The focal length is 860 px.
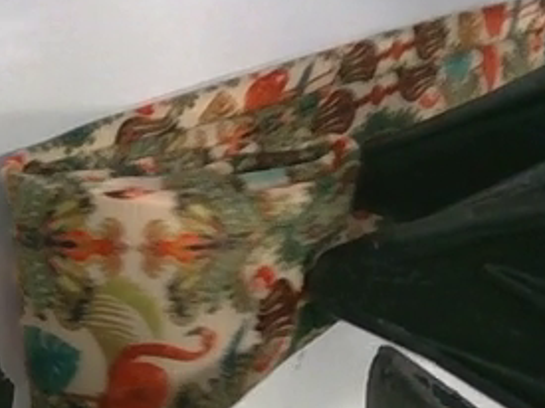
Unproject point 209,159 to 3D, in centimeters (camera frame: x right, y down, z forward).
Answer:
(-1.4, -1.0, 19.0)

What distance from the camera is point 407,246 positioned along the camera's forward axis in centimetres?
17.2

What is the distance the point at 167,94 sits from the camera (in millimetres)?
187

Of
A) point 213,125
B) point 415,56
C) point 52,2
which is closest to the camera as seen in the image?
point 52,2

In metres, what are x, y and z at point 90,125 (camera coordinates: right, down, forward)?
(-0.037, -0.015, 0.171)

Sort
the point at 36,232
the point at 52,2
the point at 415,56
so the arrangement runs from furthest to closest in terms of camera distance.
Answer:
1. the point at 415,56
2. the point at 52,2
3. the point at 36,232

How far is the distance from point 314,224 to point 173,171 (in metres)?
0.032

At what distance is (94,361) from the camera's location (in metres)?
0.141

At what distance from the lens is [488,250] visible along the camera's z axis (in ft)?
0.556

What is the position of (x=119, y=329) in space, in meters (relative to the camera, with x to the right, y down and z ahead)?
(-0.025, 0.021, 0.140)

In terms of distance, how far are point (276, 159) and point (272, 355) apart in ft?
0.161

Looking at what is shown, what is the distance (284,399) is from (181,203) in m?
0.095

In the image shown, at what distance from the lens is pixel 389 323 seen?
0.179 metres

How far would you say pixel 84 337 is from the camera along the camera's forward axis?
140 millimetres

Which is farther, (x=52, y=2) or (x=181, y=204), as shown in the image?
(x=52, y=2)

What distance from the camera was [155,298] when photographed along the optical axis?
0.140 meters

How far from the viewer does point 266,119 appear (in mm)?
208

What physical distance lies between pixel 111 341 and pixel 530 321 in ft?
0.275

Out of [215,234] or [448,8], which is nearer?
[215,234]

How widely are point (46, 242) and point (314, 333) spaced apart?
0.225 ft

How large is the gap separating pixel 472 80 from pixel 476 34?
0.016 meters

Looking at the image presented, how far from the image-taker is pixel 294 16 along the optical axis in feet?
0.711
